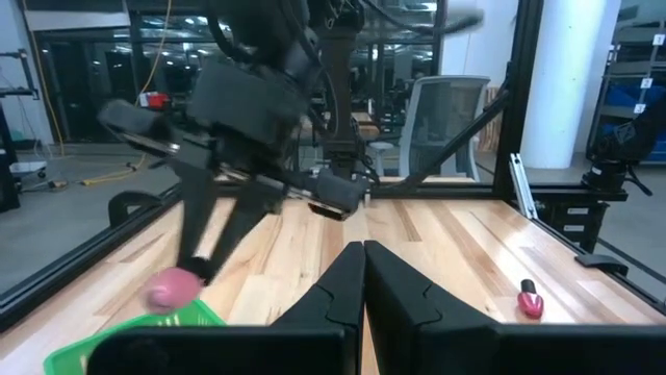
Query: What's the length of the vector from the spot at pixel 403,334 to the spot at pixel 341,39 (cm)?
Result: about 55.8 centimeters
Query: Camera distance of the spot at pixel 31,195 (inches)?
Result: about 131.2 inches
